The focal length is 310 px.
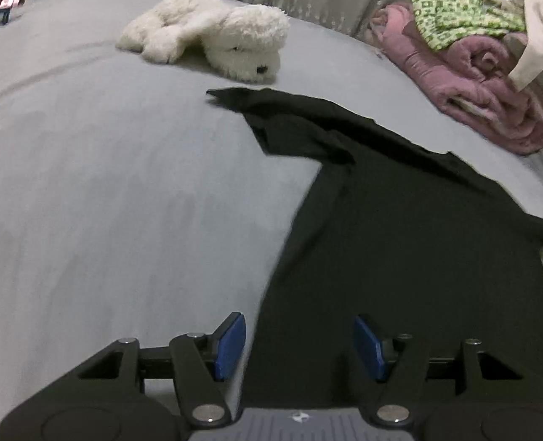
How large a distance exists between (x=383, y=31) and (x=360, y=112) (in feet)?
5.284

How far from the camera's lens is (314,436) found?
5.0 centimetres

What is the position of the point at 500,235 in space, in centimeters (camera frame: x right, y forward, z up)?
(31.8, 35.4, -1.5)

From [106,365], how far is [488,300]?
0.314m

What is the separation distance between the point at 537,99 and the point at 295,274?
108.3cm

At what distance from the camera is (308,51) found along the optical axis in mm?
705

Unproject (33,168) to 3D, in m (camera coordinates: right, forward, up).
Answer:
(-0.195, 0.200, 0.047)

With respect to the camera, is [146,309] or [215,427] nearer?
[215,427]

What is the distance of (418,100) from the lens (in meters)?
0.745

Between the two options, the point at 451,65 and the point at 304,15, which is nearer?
the point at 451,65

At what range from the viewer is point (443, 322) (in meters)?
0.214

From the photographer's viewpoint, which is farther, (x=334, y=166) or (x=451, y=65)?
(x=451, y=65)

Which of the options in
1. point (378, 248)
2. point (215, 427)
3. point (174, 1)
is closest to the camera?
point (215, 427)

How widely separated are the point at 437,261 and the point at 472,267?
0.057 meters

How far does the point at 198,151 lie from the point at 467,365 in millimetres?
262

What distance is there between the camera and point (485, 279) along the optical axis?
0.889ft

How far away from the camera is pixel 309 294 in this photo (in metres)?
0.203

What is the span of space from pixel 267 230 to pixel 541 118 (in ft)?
3.601

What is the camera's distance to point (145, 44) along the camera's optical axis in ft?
1.270

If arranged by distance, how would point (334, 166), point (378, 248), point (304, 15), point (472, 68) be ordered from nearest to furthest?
point (378, 248), point (334, 166), point (472, 68), point (304, 15)

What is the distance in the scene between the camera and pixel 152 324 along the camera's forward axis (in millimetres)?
157

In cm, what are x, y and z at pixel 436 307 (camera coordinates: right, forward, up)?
(13.3, 22.4, -6.9)

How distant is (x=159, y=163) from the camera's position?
0.818 feet
